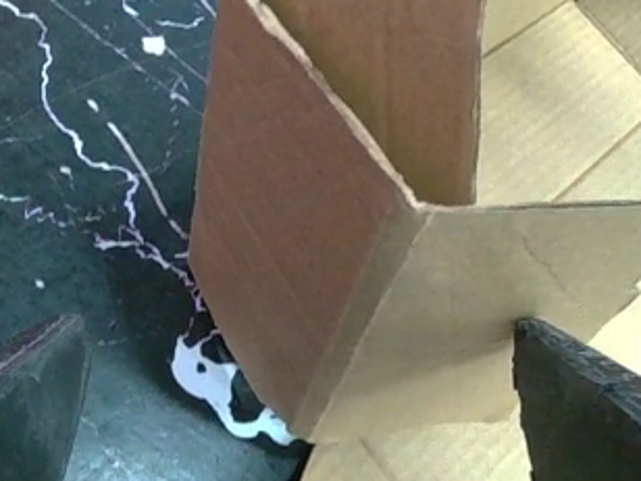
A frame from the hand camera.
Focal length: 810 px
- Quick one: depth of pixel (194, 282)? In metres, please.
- 0.198 metres from the camera.
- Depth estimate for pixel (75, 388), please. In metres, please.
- 0.148 metres from the camera.
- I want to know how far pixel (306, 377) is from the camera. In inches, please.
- It's about 6.1 inches away.
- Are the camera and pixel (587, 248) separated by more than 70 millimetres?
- yep
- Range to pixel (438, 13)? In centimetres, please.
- Estimated at 10.6 centimetres.
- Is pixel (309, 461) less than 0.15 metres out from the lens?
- nope
